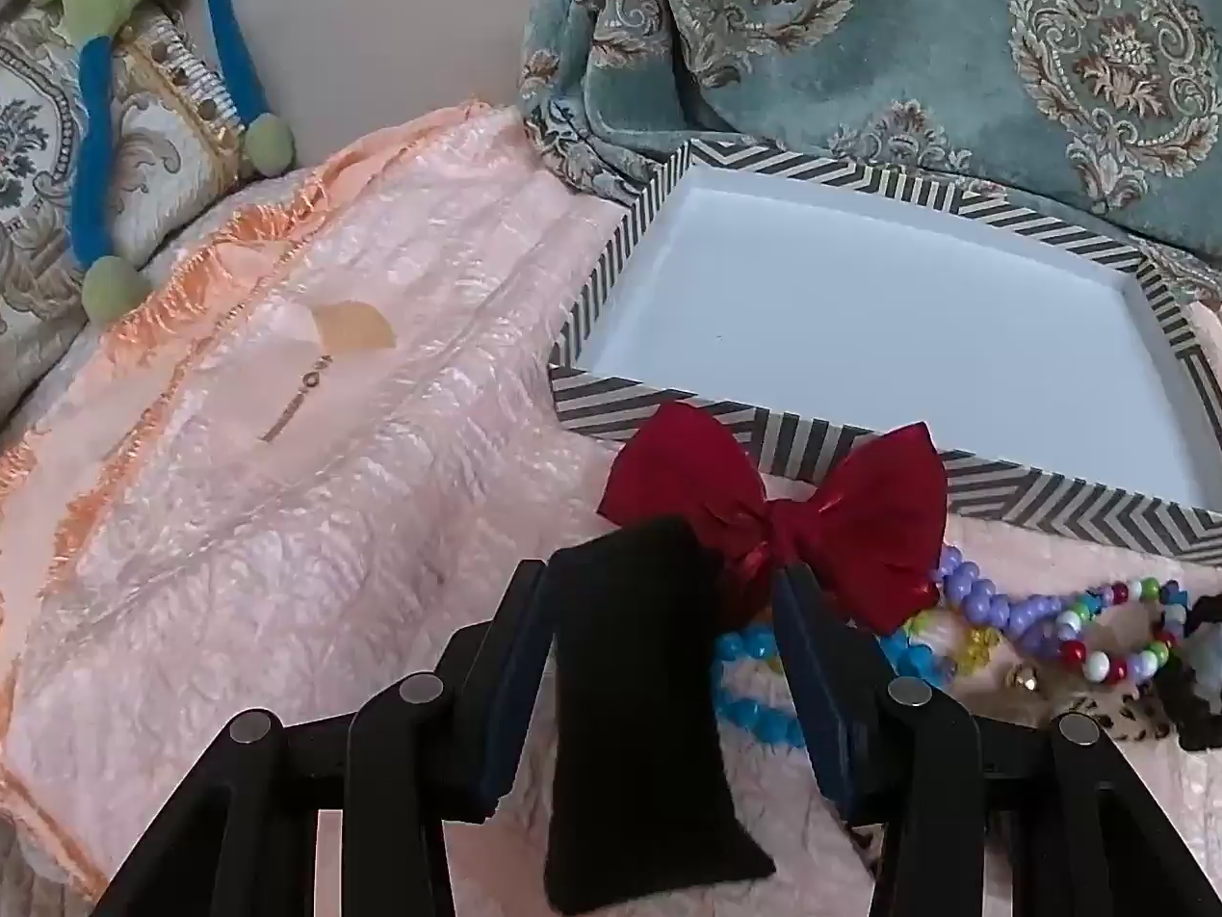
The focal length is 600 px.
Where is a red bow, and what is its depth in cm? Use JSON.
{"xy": [869, 532], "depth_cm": 16.8}
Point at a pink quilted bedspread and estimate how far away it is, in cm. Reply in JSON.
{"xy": [387, 336], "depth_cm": 29.2}
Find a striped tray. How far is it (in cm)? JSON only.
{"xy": [793, 445], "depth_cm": 20.7}
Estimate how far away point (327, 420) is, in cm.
25.2
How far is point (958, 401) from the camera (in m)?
0.251
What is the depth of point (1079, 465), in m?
0.226
